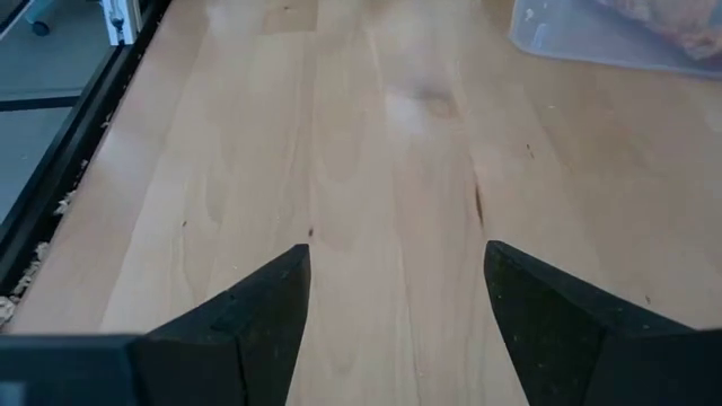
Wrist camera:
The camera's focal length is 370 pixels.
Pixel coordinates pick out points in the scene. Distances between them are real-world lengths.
Query: Point column 107, row 121 to point column 115, row 181, how far? Tell me briefly.
Result: About 6.4 cm apart.
Query: Judge whether point column 107, row 121 lies more than 62 cm away from the camera. True or false?
Result: false
Query: Distance of point column 130, row 85 from the lens? Answer in a sentence.
Result: Its depth is about 27.4 cm.
Query: Measure point column 245, row 52 to point column 130, row 85, straight line. Answer in a sentence.
Result: I'd say 8.9 cm.
Query: Is point column 358, row 329 less than 10 cm away from where the picture was taken? True or false?
Result: false
Query: How far is point column 358, row 329 from point column 31, row 214? Tell me briefly.
Result: Straight line: 19.7 cm.
